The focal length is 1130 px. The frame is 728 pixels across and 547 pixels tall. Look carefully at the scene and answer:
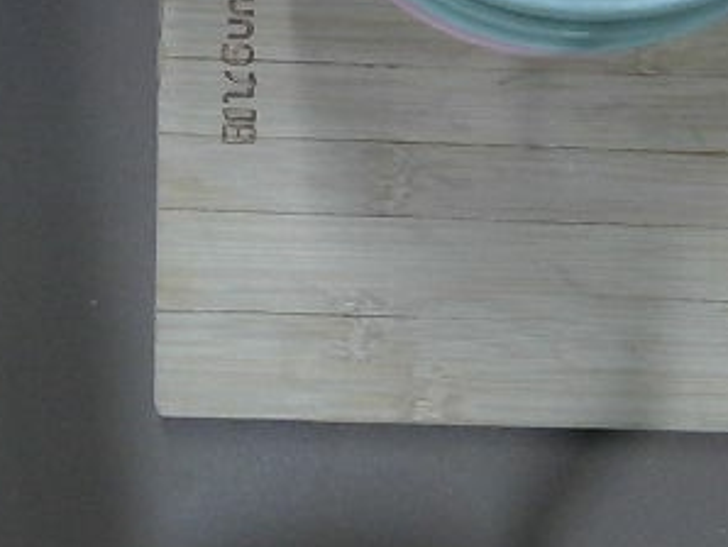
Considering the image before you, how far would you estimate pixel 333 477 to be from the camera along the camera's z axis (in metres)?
0.366

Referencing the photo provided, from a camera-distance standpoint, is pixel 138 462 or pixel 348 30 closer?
pixel 348 30

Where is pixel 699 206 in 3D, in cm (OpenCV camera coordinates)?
(10.1, -2.0, 34.4)

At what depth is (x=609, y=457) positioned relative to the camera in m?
0.370

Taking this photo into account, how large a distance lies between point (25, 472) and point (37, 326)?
48 mm

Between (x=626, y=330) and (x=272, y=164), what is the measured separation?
4.69 inches

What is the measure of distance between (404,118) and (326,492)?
0.123 metres

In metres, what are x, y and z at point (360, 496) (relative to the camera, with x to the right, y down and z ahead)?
(-0.001, 0.072, 0.368)

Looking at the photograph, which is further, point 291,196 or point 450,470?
point 450,470

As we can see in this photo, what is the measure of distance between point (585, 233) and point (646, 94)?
0.147 ft

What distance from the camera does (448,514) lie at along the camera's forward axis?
37.0cm

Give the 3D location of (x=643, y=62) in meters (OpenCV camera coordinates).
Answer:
(0.083, -0.063, 0.336)

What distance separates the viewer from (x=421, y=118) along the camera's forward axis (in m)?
0.335

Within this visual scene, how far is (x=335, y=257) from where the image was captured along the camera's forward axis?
1.114 feet

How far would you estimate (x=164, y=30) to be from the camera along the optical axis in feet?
1.071

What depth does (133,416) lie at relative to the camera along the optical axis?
35.9cm

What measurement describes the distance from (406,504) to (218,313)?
3.53 inches

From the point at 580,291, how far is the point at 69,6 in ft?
0.584

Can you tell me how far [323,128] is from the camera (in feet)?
1.093

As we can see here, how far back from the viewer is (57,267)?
0.351m

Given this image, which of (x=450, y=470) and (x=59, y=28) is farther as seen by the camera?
(x=450, y=470)
